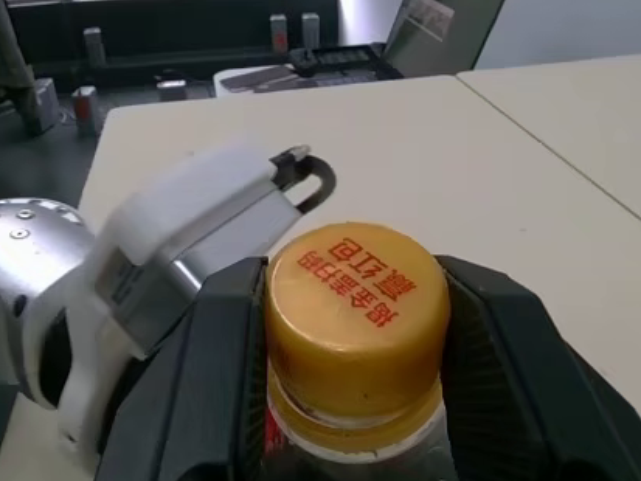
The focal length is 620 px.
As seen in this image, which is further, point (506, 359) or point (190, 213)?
point (190, 213)

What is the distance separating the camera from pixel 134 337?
0.137 m

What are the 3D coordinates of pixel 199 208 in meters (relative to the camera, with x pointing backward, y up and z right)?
(-0.123, 0.007, -0.025)

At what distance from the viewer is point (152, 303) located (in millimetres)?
128

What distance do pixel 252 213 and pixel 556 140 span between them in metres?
0.467

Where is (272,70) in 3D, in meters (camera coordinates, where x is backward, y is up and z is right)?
(-1.009, 0.283, -0.081)

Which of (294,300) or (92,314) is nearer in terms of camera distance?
(294,300)

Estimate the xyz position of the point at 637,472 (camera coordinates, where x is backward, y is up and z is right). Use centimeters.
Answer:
(-6.4, -2.3, 3.2)

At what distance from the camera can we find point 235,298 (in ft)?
0.263

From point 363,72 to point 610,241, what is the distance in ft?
2.128

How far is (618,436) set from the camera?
6.6 centimetres

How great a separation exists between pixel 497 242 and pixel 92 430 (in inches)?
11.44

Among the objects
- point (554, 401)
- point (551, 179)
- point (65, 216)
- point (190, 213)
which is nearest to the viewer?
point (554, 401)

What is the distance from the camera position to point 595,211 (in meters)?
0.427

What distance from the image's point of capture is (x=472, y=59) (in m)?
0.830

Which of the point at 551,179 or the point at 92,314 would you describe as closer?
the point at 92,314

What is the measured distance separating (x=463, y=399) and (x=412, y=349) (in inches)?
0.43

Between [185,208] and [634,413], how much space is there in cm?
8.5

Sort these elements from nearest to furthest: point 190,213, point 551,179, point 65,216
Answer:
point 190,213, point 65,216, point 551,179

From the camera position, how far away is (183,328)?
0.076 meters

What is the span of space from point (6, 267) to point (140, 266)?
0.370 feet

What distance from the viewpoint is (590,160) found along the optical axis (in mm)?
501

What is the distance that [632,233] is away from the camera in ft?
1.320
